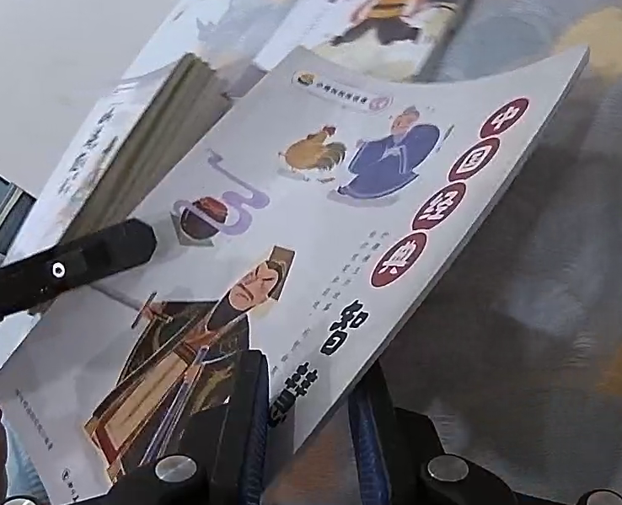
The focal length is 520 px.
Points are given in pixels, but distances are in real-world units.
* **the spot at pixel 29,229 distance from the spot at pixel 81,77:** 1351 millimetres
* **farther object (the spot at pixel 81,77 | the spot at pixel 261,391):** the spot at pixel 81,77
* **the spot at pixel 81,179 vs the spot at pixel 267,136 closest:** the spot at pixel 267,136
